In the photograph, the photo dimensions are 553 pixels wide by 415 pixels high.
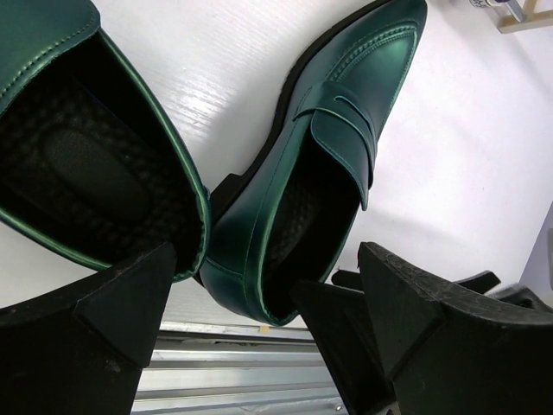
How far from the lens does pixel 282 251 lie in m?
0.279

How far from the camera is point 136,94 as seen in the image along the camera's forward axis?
0.155 m

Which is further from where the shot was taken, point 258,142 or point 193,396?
point 193,396

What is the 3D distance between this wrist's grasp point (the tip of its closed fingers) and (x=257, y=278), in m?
0.052

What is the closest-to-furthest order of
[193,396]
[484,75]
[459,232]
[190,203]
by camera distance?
[190,203] → [193,396] → [484,75] → [459,232]

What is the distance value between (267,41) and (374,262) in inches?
8.24

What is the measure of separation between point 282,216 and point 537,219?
0.632m

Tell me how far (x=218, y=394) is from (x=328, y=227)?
0.204 m

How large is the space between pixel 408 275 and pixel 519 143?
567mm

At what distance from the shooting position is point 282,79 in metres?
0.279

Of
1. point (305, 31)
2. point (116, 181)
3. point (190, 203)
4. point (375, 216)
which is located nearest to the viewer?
point (190, 203)

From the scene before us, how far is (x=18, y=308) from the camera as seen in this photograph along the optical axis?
0.259 ft

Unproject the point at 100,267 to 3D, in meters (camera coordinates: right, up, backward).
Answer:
(-0.081, -0.025, -0.153)

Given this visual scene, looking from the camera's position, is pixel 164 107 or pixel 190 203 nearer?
pixel 190 203

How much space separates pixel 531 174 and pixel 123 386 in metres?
0.702

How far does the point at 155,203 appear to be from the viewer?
21.0 centimetres

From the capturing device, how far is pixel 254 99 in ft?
0.889

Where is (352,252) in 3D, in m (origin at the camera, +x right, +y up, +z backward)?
(0.083, -0.046, -0.382)

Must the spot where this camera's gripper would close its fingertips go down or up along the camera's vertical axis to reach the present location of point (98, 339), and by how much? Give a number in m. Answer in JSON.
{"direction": "down", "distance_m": 0.017}

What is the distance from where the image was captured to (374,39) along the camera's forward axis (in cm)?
25.6

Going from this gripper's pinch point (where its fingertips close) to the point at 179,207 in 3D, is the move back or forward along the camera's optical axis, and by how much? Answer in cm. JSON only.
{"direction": "forward", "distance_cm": 6.5}

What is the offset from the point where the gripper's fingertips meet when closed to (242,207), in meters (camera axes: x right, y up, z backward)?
(-0.018, 0.020, -0.073)

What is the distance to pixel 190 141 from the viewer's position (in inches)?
9.93

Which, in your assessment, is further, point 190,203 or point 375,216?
point 375,216

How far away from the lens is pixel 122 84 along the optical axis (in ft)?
0.521

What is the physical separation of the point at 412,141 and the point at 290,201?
19.8 cm

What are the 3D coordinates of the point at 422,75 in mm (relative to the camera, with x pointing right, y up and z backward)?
(159, 151, -372)
